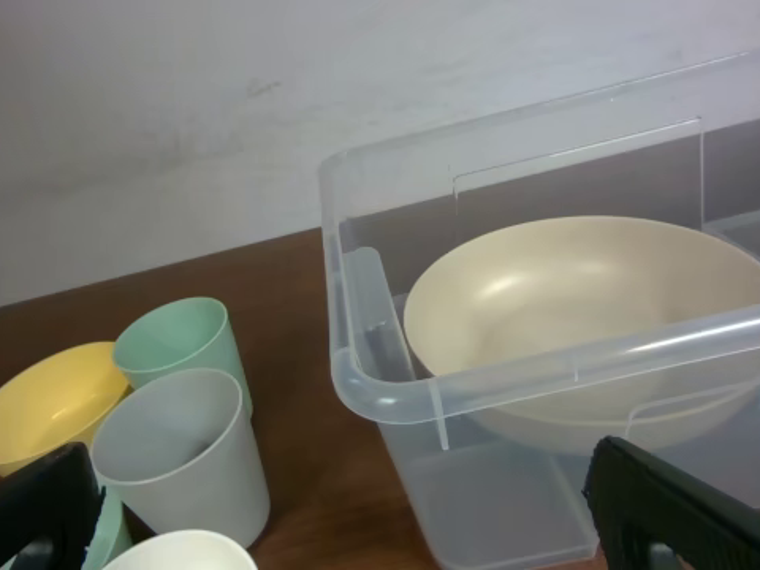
If the container at (703, 148) moves to the left, does it get farther from the gripper?
[a] Yes
[b] No
b
If the green cup at (179, 339) is moved to line up with the still gripper, must that move be to the right?
[a] No
[b] Yes
b
Judging by the image, which way, down or up, should the container at (703, 148) go to reach the green cup at (179, 339)?
[a] down
[b] up
a
